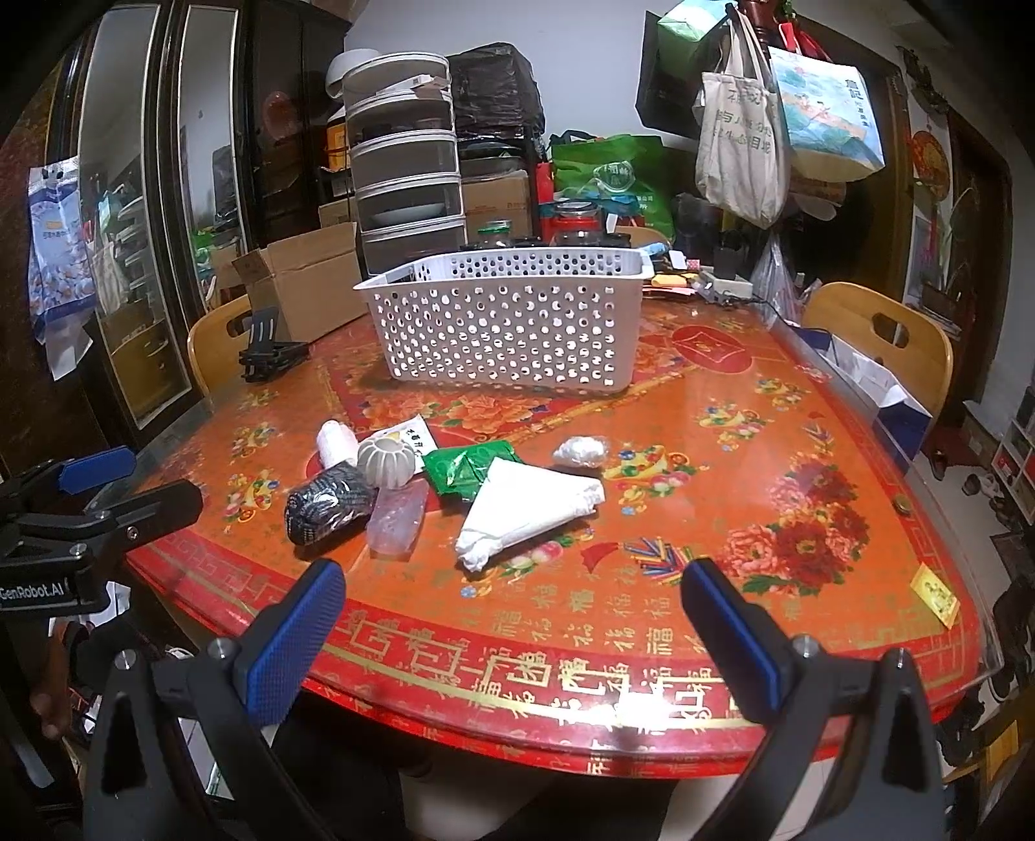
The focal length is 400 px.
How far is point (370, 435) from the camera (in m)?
0.362
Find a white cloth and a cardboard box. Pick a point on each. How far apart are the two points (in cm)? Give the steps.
White cloth: pixel (522, 501), depth: about 23.4 cm
Cardboard box: pixel (307, 275), depth: about 57.7 cm
Offset in the image plane: about 48.6 cm
Depth offset = 57.7 - 23.4 = 34.3 cm
Distance = sqrt(offset in the image plane^2 + depth offset^2) = sqrt(48.6^2 + 34.3^2) = 59.5 cm
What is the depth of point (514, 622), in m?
0.198
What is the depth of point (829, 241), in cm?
72.5
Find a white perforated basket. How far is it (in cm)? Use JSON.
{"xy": [508, 316], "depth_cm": 34.1}
